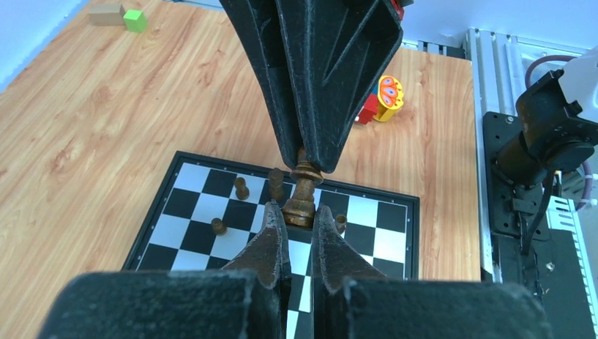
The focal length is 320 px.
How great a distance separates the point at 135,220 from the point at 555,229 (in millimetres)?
529

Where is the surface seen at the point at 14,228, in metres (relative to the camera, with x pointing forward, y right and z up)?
(0.377, -0.337, -0.069)

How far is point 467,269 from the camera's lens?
1.211 ft

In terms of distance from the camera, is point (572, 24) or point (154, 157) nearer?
point (154, 157)

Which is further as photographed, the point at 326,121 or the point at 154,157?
the point at 154,157

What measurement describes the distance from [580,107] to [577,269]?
205 millimetres

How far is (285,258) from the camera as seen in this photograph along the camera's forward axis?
0.085 m

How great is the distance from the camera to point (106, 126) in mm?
455

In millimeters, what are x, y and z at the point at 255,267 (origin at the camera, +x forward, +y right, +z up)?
(78, -11, -24)

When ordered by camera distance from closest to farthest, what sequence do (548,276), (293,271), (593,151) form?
(293,271) → (593,151) → (548,276)

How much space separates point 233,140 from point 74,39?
13.81 inches

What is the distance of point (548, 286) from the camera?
0.358 metres

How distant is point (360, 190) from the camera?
39.3 centimetres

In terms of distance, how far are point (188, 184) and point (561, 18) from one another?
68.0 cm

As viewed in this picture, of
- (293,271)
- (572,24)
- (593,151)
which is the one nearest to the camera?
(293,271)

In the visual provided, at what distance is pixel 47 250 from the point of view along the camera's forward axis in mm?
365

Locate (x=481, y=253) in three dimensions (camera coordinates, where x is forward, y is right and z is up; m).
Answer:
(0.381, 0.225, -0.104)

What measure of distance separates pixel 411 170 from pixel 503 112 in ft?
0.663

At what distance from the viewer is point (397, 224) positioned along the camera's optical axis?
374mm

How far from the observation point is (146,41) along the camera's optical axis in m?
0.546

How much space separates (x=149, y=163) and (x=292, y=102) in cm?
34.5

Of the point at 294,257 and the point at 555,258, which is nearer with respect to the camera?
the point at 294,257

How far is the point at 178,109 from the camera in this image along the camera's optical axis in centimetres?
47.4
